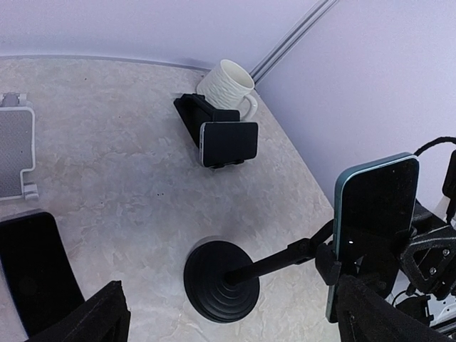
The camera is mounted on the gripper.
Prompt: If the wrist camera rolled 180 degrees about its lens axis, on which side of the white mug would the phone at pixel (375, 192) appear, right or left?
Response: left

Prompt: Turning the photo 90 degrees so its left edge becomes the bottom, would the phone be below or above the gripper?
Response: above

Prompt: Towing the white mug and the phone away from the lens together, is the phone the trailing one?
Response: yes

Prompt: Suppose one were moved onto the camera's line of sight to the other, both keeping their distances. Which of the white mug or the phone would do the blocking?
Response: the phone

